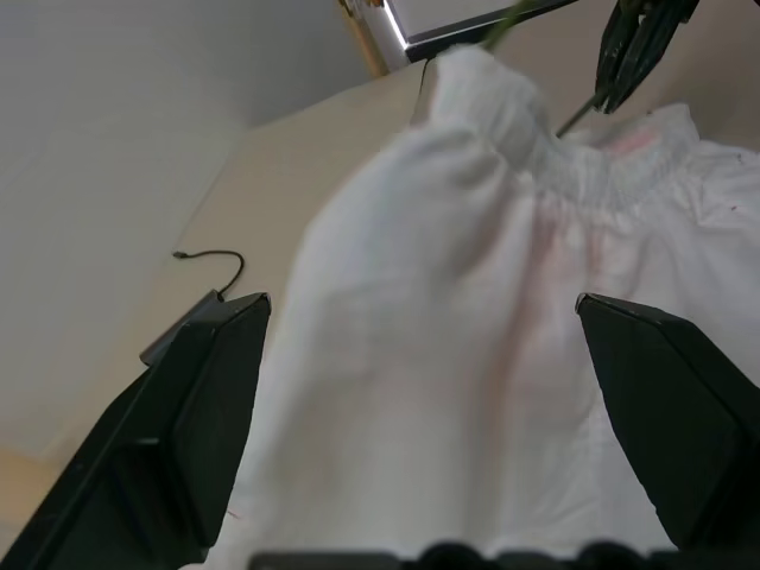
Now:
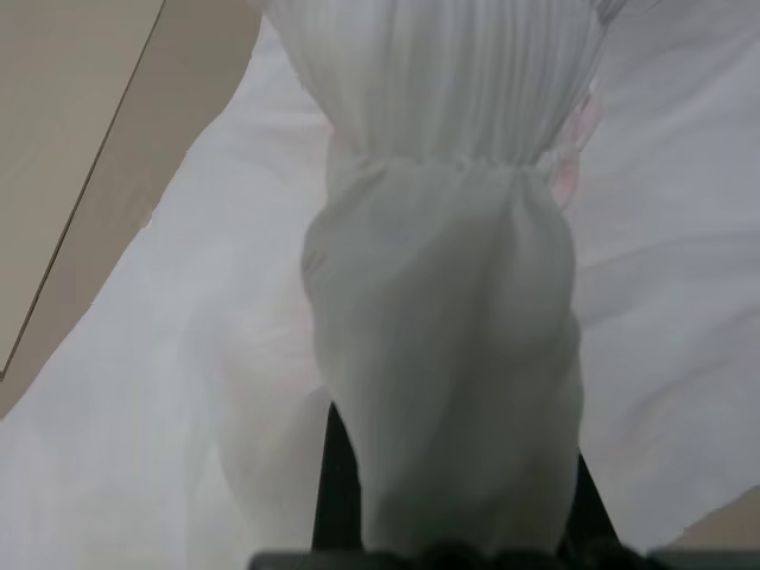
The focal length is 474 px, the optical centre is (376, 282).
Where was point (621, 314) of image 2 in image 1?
hidden
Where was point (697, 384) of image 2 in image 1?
out of view
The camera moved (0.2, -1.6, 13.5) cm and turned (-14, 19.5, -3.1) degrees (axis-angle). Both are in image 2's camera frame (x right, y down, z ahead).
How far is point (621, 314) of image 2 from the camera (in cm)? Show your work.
Same point in image 1: hidden, so can't triangulate
Depth by eye ~ 17.1 cm
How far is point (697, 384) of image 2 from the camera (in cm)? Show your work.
Same point in image 1: out of view, so can't triangulate
Depth by eye ~ 15.8 cm
